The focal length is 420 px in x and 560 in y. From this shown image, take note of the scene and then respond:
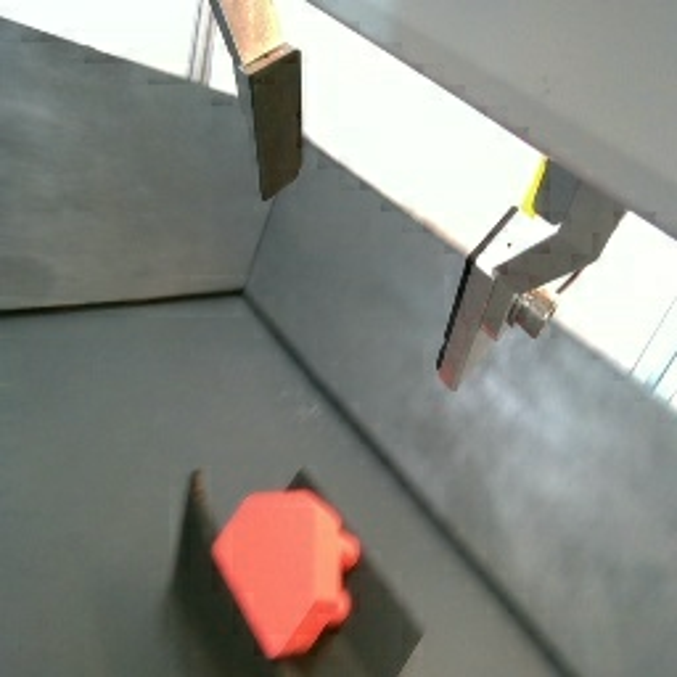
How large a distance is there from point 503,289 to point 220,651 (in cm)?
20.8

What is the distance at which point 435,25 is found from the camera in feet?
0.250

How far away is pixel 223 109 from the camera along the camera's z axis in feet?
1.798

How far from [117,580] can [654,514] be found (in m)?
0.412

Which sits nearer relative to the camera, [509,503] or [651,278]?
[509,503]

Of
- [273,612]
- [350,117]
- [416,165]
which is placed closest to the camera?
[273,612]

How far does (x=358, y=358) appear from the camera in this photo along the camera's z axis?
46.5 centimetres

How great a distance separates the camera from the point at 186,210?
1.624 feet

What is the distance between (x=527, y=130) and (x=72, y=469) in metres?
0.320

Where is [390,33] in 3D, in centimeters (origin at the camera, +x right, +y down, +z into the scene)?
(1.2, -4.7, 8.3)

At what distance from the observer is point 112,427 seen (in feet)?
1.070

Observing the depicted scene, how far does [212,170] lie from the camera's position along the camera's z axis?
528 millimetres

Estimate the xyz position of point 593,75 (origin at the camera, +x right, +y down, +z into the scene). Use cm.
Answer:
(4.0, -3.0, 6.2)

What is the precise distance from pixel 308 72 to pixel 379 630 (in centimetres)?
69.5

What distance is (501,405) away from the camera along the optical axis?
408 millimetres

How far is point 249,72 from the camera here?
12.8 cm

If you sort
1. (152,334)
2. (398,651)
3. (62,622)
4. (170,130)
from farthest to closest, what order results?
1. (170,130)
2. (152,334)
3. (398,651)
4. (62,622)

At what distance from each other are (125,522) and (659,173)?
30.5 cm

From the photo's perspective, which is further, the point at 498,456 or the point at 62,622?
the point at 498,456

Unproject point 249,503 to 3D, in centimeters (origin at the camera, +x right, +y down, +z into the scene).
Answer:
(-4.1, 6.2, 21.0)

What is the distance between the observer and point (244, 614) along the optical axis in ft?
0.662

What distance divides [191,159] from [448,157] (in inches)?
13.53

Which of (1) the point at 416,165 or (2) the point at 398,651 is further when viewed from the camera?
(1) the point at 416,165
